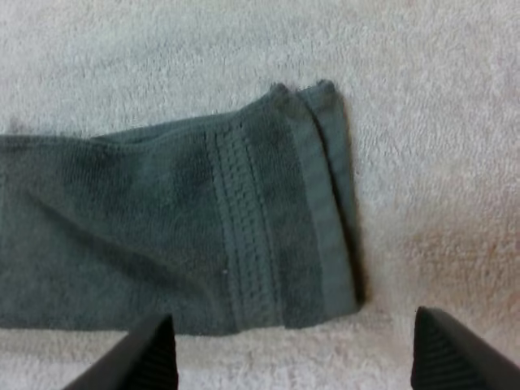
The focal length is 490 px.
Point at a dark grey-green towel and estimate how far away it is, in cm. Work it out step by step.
Pixel: (212, 221)
Endpoints: (164, 123), (183, 332)
Size in pixels = sqrt((183 - 164)**2 + (332 - 123)**2) = 210 px
Real size ~ 13.6 cm
Distance = focal length * real size / size in pixels = 490 * 13.6 / 210 = 31.7 cm
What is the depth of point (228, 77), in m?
0.322
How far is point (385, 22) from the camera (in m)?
0.289
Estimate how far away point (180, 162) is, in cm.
31.0
